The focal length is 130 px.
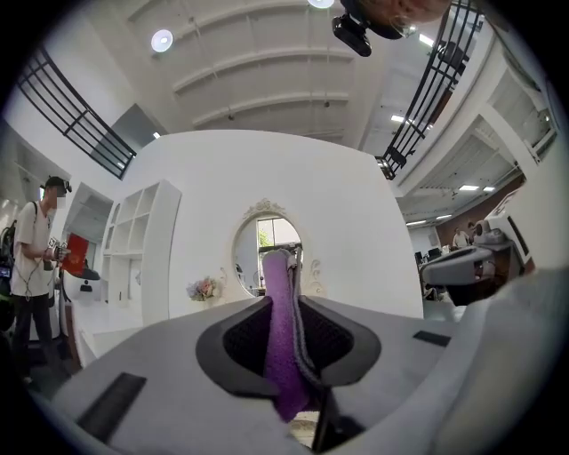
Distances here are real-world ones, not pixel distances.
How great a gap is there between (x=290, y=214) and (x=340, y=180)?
0.513 metres

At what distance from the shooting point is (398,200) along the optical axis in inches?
107.25

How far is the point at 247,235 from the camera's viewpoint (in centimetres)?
93.5

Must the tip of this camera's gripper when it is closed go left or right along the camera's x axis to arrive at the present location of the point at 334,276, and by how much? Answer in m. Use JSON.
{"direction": "right", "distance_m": 0.301}

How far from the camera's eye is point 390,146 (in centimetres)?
274.4

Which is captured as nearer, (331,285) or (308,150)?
(331,285)

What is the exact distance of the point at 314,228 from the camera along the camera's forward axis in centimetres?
88.1

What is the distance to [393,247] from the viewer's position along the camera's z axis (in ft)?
2.560

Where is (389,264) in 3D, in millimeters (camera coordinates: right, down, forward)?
(707, 246, 748)

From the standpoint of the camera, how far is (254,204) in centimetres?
93.2

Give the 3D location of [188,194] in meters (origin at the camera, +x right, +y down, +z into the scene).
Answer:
(-0.921, -0.325, 1.111)

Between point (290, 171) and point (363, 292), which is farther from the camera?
point (290, 171)

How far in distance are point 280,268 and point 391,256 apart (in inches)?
39.05

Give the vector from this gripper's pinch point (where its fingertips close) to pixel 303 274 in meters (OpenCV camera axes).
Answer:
(0.104, 0.220, 0.650)

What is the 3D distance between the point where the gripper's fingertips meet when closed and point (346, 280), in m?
0.793

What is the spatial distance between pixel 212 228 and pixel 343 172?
114.1 centimetres

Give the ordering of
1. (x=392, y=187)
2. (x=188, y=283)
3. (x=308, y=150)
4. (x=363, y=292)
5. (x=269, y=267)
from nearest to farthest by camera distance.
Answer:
(x=269, y=267) → (x=363, y=292) → (x=188, y=283) → (x=308, y=150) → (x=392, y=187)

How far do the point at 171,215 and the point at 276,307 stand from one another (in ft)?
4.453

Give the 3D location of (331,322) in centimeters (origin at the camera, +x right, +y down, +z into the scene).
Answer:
(2.6, 5.3, 6.4)

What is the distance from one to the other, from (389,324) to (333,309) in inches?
1.44

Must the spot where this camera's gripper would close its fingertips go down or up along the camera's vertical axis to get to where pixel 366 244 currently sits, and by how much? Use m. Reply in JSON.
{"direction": "down", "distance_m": 0.060}

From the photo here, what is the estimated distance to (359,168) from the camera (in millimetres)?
1023

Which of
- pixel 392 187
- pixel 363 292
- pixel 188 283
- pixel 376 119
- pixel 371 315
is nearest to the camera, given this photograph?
pixel 371 315

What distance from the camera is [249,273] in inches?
33.31

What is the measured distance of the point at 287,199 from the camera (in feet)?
3.185

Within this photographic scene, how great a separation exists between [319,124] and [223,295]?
5.671m

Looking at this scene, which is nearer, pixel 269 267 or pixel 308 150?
pixel 269 267
